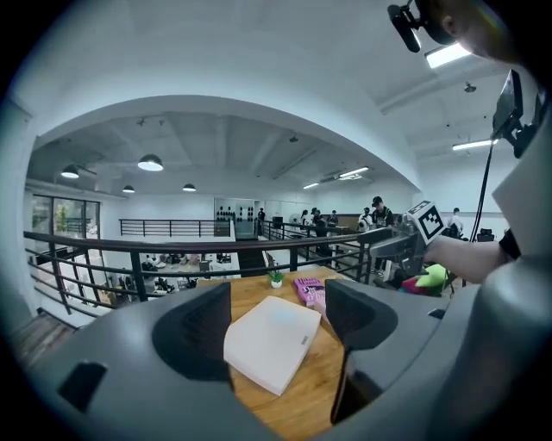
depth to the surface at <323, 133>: 122.9 centimetres
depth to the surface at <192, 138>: 317.6 centimetres
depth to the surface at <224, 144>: 376.8 centimetres
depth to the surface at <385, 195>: 405.3 centimetres
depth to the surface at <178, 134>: 286.2 centimetres
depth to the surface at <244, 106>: 88.5 centimetres
